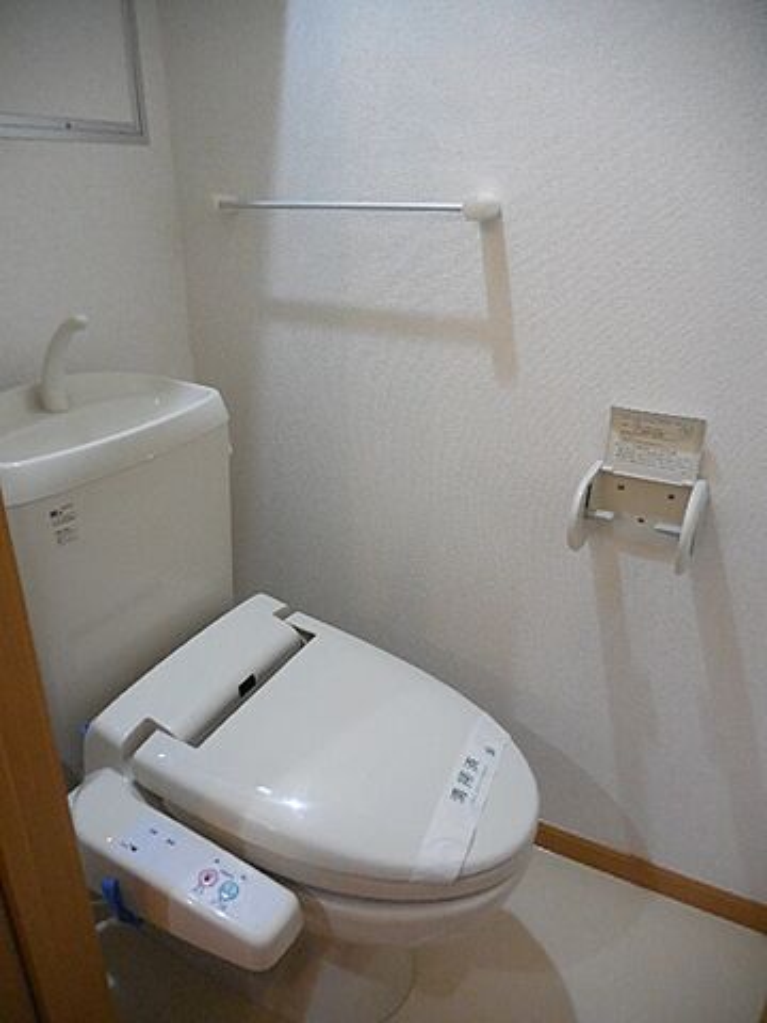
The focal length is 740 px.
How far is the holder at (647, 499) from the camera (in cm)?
93.9
